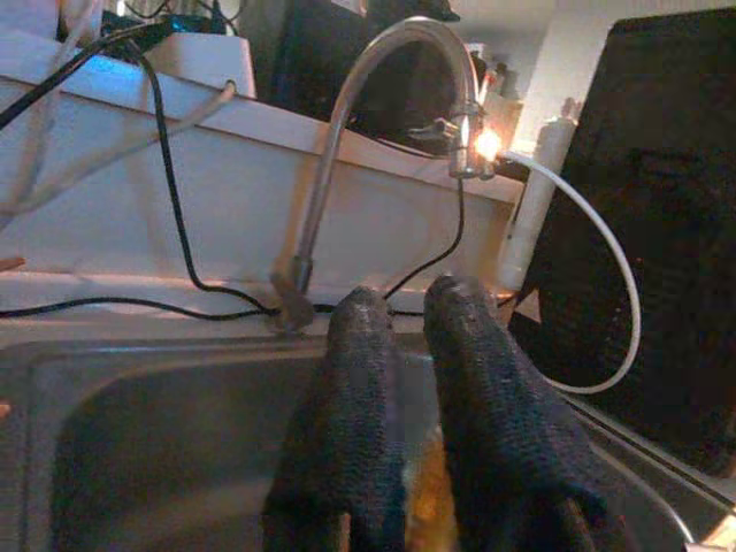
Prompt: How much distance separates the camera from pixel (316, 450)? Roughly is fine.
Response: Close to 6 centimeters.

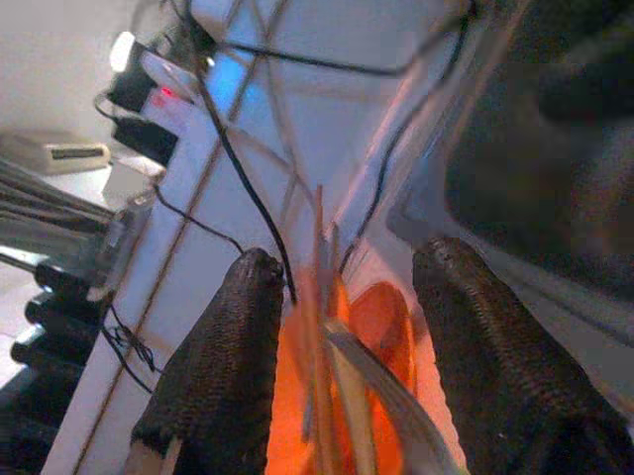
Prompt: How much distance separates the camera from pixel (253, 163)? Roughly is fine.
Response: Close to 45 centimeters.

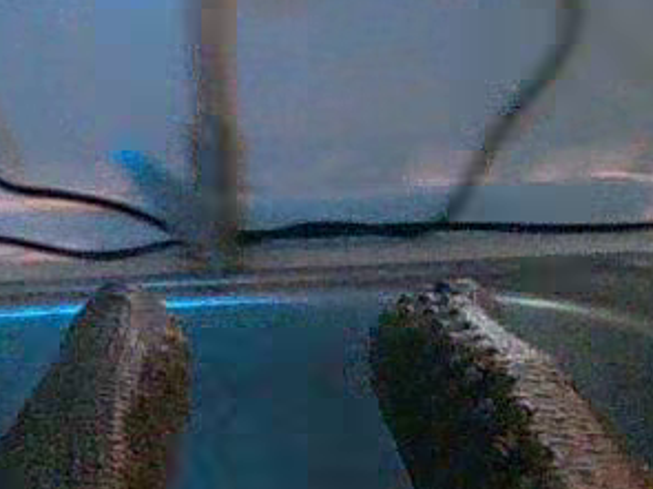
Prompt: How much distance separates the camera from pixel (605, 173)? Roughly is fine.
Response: Close to 58 centimeters.

